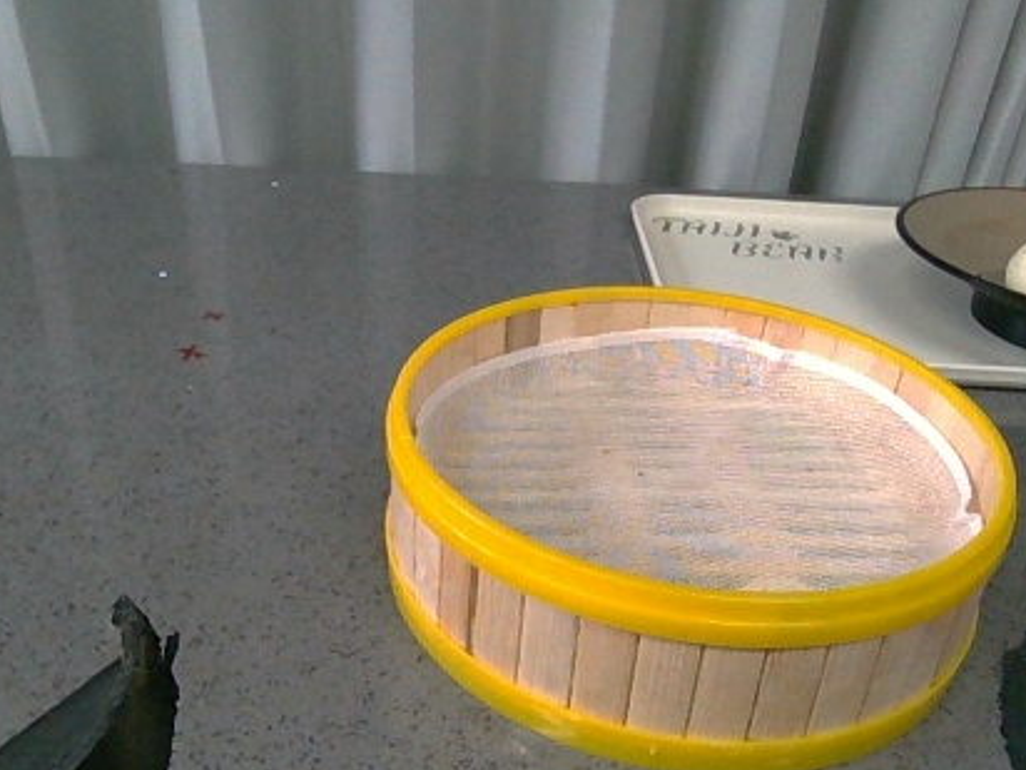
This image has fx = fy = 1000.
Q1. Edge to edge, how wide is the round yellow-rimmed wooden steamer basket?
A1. 0.186 meters

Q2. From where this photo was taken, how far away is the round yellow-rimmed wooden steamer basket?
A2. 0.281 meters

